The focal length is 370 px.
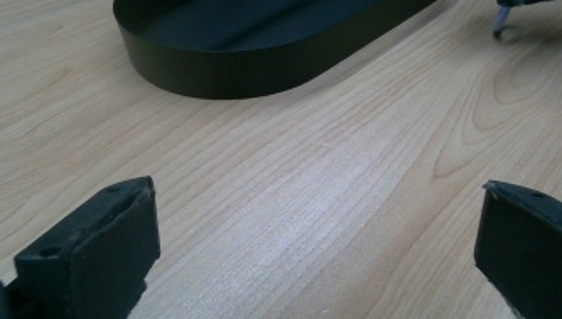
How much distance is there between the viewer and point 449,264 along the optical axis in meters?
0.140

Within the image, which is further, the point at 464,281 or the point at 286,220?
the point at 286,220

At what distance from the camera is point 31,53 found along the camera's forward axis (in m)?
0.260

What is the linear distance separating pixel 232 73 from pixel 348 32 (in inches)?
3.19

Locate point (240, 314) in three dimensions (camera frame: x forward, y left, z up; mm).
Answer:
(129, 14, -56)

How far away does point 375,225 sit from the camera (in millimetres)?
154

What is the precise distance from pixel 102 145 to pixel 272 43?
0.427ft

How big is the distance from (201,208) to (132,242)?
0.271ft

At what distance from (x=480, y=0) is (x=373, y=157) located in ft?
0.694

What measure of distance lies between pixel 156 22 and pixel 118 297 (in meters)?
0.247

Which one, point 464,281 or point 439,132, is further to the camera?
point 439,132

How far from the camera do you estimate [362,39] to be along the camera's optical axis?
246 mm

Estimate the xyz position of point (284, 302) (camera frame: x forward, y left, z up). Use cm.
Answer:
(13.1, -0.1, -5.2)

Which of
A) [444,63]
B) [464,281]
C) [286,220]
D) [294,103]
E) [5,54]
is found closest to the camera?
[464,281]

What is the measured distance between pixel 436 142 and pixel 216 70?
0.122m

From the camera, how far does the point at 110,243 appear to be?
7.1 cm

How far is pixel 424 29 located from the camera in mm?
270

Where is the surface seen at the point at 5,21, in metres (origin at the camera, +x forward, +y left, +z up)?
(0.296, 0.221, 0.111)

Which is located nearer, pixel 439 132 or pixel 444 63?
pixel 439 132

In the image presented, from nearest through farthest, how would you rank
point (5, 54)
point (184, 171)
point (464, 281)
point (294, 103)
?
point (464, 281) → point (184, 171) → point (294, 103) → point (5, 54)

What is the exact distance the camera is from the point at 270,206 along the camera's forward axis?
16.1cm

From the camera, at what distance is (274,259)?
0.471 ft

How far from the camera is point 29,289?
0.195ft
